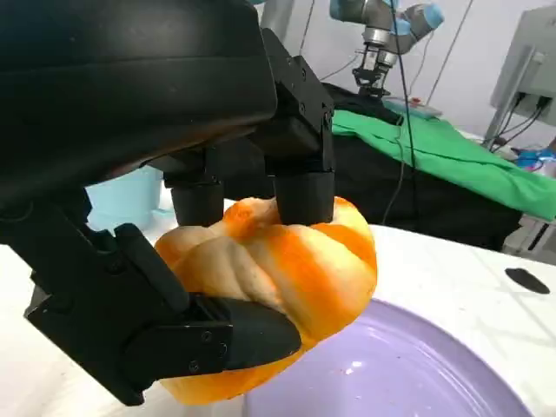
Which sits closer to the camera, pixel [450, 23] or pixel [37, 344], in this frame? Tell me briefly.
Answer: In the depth comparison of pixel [450, 23] and pixel [37, 344], the closer one is pixel [37, 344].
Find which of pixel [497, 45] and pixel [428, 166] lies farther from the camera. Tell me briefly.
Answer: Of pixel [497, 45] and pixel [428, 166], the one with the larger depth is pixel [497, 45].
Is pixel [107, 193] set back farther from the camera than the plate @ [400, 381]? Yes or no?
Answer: Yes.
